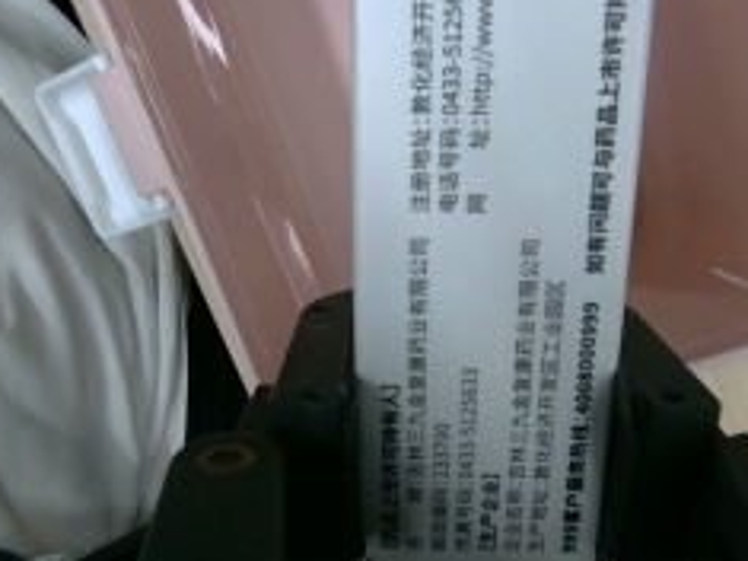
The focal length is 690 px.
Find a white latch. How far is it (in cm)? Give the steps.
Position in the image: (119, 211)
Edges: (67, 76), (134, 227)
Size in the image = √((134 − 67)² + (227 − 76)²) = 165 px
Actual size ≈ 4.5 cm
Depth = focal length × actual size ÷ size in the image = 690 × 4.5 ÷ 165 = 18.8 cm
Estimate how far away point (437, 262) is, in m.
0.078
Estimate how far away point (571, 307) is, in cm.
7.9
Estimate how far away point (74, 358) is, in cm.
32.7
